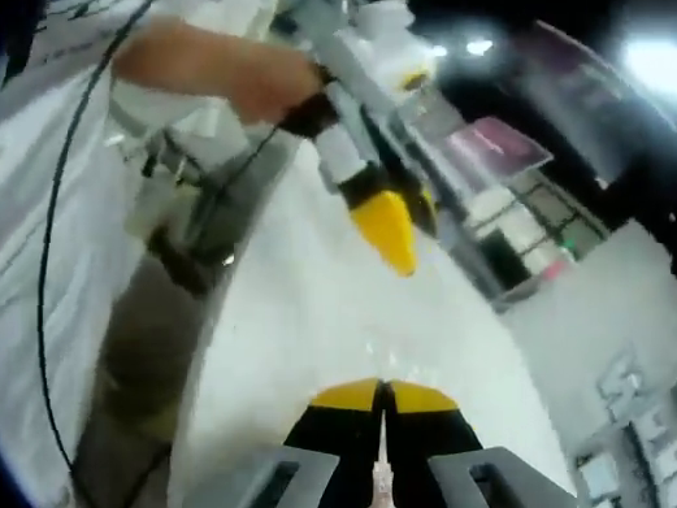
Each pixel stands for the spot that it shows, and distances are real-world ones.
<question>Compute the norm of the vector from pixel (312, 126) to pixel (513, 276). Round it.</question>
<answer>307 centimetres</answer>
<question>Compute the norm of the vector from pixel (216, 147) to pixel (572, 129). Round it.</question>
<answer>86 centimetres</answer>
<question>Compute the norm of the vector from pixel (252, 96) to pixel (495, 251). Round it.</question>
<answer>326 centimetres</answer>
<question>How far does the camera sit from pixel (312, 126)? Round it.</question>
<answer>18 centimetres</answer>
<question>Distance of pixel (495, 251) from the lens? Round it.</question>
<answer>284 centimetres</answer>
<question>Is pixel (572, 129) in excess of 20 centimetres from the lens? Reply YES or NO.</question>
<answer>YES</answer>
